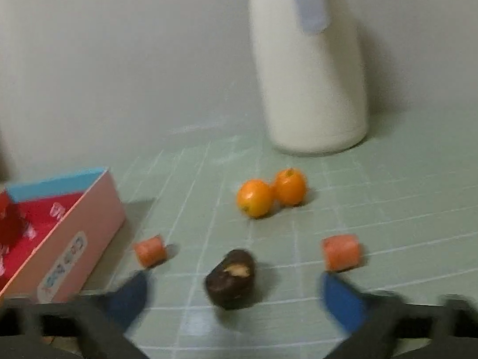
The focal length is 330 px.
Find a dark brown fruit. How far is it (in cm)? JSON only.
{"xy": [230, 282], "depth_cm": 18.9}
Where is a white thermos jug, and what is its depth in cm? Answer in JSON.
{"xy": [301, 115], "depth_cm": 35.1}
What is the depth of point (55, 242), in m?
0.217
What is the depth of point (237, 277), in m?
0.189
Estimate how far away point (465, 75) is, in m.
0.419
